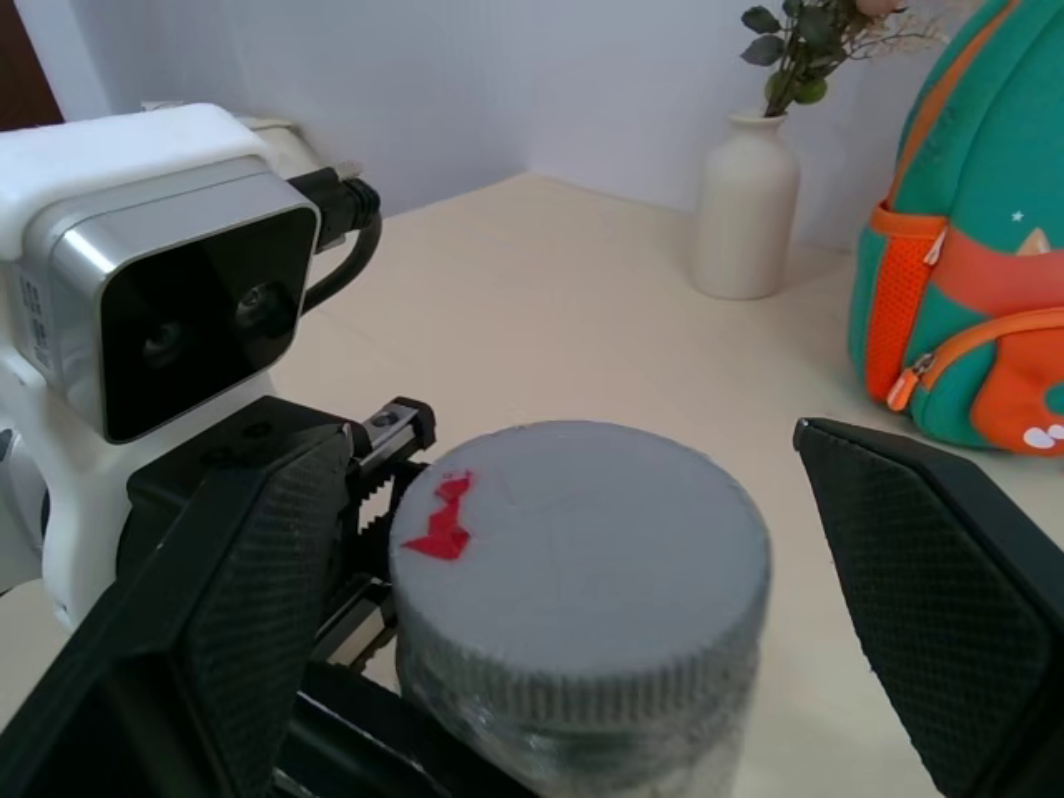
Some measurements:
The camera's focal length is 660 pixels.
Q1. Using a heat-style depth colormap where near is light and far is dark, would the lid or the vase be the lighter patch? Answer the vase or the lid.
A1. The lid.

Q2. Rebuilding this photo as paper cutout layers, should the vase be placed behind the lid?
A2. Yes.

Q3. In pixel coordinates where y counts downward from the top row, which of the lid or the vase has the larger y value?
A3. The lid.

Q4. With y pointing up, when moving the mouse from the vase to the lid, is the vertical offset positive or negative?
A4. Negative.

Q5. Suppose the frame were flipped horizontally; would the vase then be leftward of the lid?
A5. Yes.

